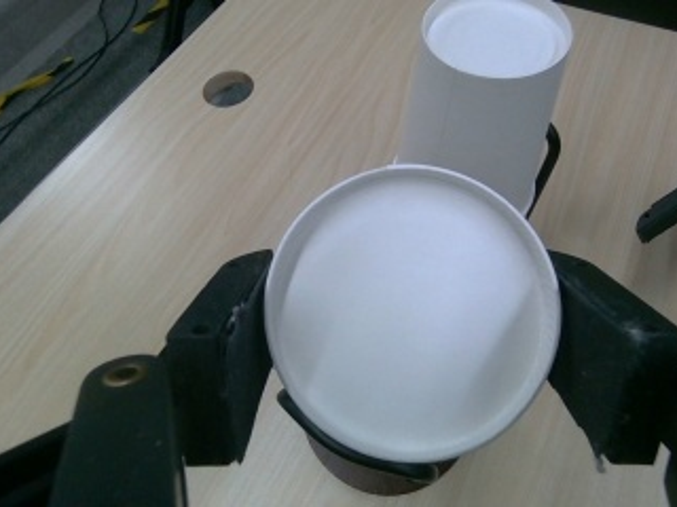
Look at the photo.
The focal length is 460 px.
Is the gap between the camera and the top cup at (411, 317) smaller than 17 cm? yes
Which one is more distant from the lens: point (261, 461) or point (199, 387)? point (261, 461)
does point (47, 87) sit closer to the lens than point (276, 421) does no
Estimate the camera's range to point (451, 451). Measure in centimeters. 8.0 cm
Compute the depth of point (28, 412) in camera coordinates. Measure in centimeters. 31.3 cm
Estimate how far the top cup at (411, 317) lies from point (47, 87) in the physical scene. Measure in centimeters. 168.1 cm
